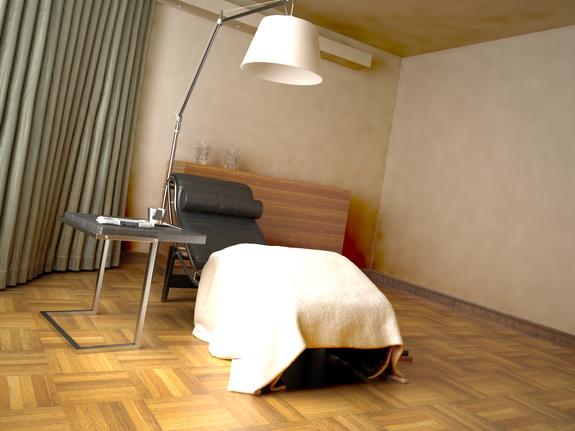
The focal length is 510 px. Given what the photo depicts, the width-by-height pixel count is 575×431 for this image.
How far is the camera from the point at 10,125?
2.68 meters

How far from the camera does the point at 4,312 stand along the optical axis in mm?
2490

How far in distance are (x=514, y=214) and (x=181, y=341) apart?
9.93 feet

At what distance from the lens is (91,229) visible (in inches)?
86.9

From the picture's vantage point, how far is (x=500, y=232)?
14.3 feet

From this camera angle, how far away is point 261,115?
471 centimetres

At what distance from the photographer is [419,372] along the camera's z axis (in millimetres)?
2637

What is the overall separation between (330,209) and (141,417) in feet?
10.6

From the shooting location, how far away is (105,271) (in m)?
3.78

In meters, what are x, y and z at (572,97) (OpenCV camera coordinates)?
(2.24, -0.92, 3.90)

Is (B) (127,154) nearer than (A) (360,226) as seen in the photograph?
Yes

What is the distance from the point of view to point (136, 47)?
12.3ft

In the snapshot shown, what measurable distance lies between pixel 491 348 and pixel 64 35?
3.31 metres

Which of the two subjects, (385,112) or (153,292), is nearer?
(153,292)

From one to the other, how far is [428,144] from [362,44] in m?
1.27

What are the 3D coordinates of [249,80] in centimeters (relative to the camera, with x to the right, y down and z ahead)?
(-35, -124, 460)

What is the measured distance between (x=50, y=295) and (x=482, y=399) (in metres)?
2.31

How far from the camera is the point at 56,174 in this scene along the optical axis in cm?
316

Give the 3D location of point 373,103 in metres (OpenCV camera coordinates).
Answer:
(0.93, -1.21, 5.40)

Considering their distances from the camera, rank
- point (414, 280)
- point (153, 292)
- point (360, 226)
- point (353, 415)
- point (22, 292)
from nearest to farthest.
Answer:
point (353, 415), point (22, 292), point (153, 292), point (414, 280), point (360, 226)

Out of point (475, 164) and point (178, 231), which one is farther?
point (475, 164)

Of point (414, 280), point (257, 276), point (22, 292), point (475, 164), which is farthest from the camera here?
point (414, 280)

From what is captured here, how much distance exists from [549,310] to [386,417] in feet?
8.26
